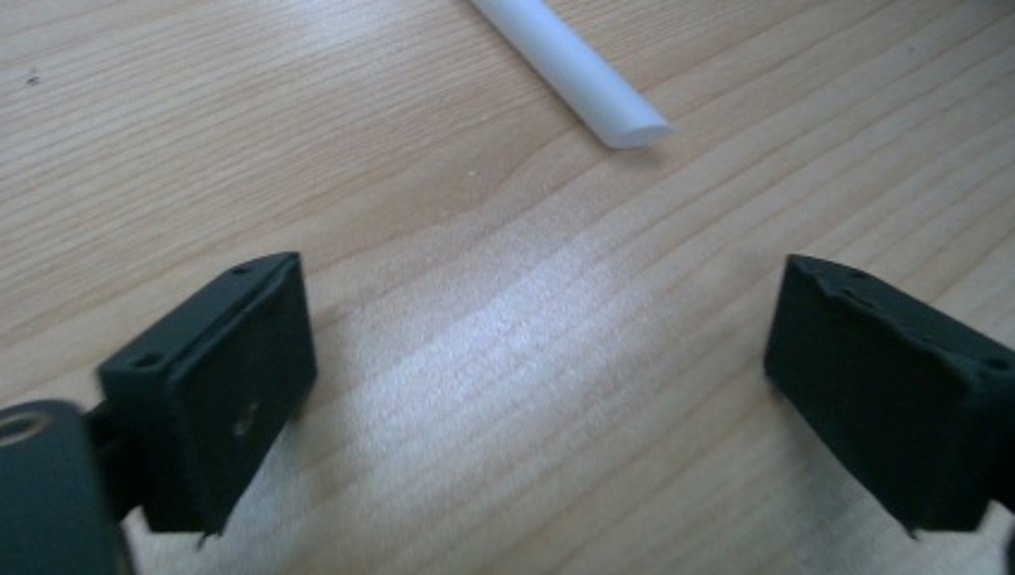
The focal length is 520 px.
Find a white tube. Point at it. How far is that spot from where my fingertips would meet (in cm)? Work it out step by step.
Where the fingertips would meet: pixel (553, 296), depth ≈ 11.2 cm
White tube: pixel (597, 92), depth ≈ 11.9 cm
Forward = object depth - fingertip depth = 11.9 - 11.2 = 0.7 cm
Right of the fingertips ≈ 1.1 cm
Down from the fingertips ≈ -4.7 cm
Straight-line distance = √(forward² + right² + down²) = √(0.7² + 1.1² + (-4.7)²) = 4.9 cm
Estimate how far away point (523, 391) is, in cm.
9.8
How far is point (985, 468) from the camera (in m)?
0.058
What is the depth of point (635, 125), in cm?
11.4
